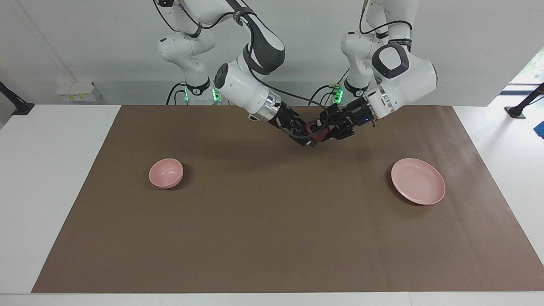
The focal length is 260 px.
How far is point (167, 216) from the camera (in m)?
0.909
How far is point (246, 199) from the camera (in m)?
0.952
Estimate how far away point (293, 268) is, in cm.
81.5
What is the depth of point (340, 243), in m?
0.861
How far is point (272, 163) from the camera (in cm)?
104.6
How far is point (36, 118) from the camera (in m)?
1.164
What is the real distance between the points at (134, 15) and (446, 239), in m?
1.875
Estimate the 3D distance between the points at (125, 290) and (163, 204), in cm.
27.9
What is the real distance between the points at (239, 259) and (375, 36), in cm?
102.7
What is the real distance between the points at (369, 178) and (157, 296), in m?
0.818
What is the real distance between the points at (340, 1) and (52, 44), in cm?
179.2
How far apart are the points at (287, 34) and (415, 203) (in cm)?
122.5
